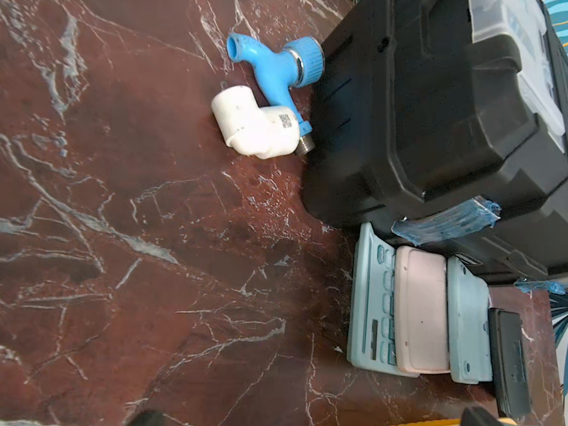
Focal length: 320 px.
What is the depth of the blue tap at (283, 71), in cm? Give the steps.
Physical size: about 7.0 cm
Endpoints: (261, 90), (317, 42)
Size in the image = sqrt((317 - 261)^2 + (90 - 42)^2) = 74 px
Distance from the camera = focal length * physical size / size in the image = 320 * 7.0 / 74 = 30.3 cm
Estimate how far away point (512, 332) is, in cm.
40.1
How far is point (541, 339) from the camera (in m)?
0.648
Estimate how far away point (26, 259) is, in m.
0.173
